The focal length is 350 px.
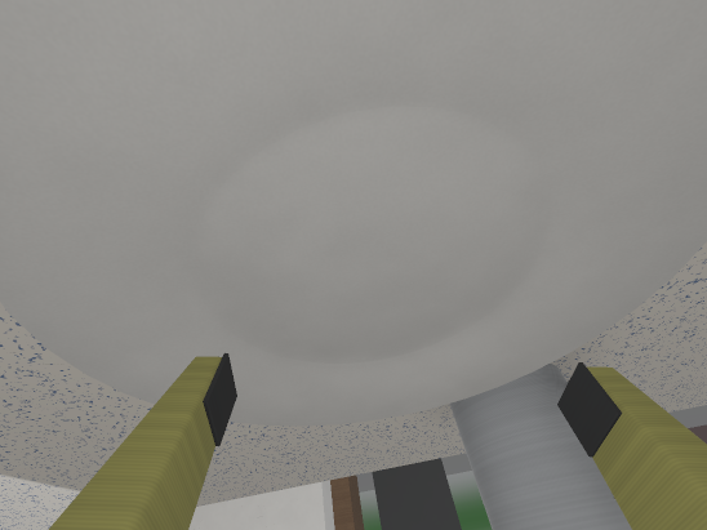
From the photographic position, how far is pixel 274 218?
97mm

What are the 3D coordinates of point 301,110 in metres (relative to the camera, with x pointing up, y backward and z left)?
(0.033, -0.076, 0.012)

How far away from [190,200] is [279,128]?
30 millimetres

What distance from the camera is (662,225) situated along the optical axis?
0.361 feet

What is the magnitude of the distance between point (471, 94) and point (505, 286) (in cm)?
8.2

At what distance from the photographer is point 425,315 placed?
0.475 feet

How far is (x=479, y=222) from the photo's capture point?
4.36 inches

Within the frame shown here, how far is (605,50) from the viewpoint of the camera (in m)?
0.072

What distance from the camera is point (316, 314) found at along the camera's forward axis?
0.133 m

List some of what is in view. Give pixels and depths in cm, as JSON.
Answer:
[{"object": "mug", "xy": [536, 471], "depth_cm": 17.0}]

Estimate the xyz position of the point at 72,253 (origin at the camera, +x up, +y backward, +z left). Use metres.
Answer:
(0.003, -0.084, 0.070)

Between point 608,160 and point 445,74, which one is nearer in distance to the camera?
point 445,74

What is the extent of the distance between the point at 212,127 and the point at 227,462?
0.273m

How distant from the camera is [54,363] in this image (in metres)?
0.137

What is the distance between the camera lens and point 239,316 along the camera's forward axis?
0.415 feet

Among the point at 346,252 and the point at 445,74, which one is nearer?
the point at 445,74

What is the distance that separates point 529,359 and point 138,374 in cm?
16.8
